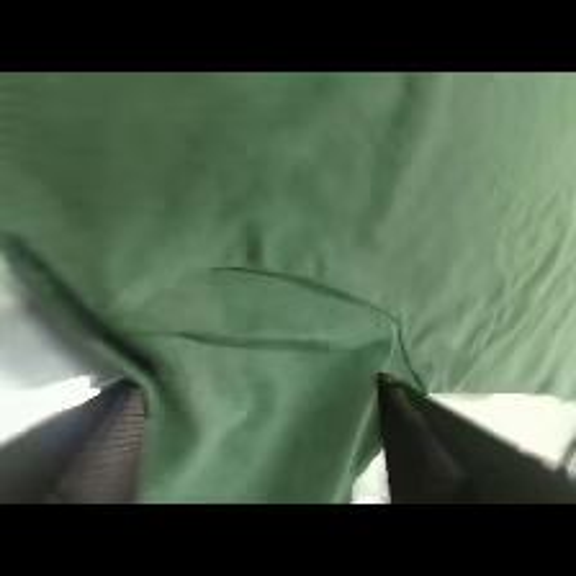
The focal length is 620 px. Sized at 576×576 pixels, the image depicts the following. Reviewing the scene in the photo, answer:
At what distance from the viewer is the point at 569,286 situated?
0.332m

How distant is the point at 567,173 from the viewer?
0.267 m

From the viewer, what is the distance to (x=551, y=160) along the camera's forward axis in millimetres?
255
